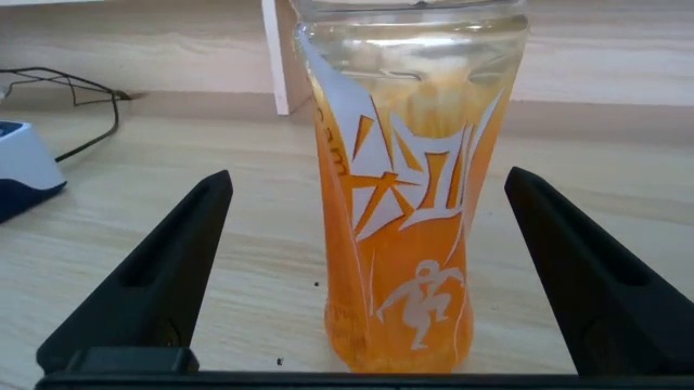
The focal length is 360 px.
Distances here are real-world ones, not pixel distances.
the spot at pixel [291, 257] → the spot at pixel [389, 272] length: 5.8 in
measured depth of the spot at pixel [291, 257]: 9.9 in
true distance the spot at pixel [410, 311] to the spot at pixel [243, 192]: 9.4 in
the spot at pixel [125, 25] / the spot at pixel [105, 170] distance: 15.0 in
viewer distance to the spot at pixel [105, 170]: 15.3 in
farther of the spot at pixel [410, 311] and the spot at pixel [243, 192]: The spot at pixel [243, 192]
